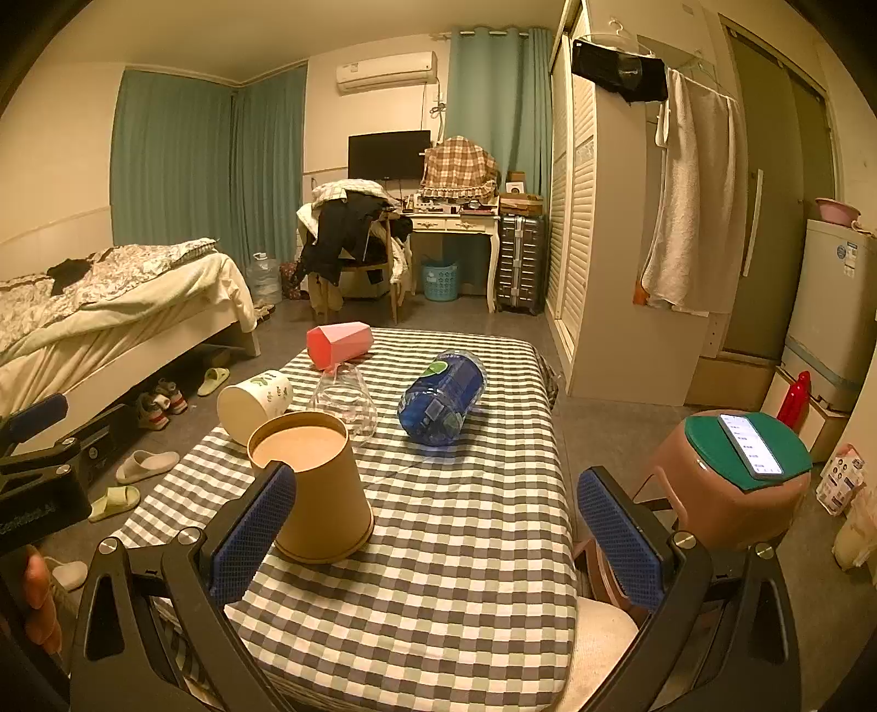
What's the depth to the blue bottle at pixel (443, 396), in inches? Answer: Approximately 12.6 in
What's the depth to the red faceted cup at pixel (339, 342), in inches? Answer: Approximately 18.8 in
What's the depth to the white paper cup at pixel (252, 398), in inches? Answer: Approximately 12.0 in
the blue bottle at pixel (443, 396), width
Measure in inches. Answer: Approximately 2.4 in
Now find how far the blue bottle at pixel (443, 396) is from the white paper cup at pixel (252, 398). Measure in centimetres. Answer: Approximately 19.2 cm
